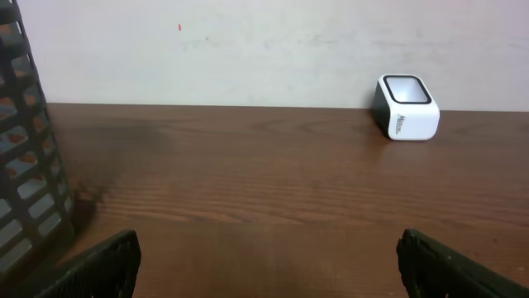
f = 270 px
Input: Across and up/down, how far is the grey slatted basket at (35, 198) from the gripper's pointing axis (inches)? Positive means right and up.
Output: [-7.8, -2.6]
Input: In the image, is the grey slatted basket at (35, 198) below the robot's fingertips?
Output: no
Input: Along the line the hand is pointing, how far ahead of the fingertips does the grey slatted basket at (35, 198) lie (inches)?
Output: 4.6
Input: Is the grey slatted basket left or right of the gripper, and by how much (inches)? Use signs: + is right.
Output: -7.8
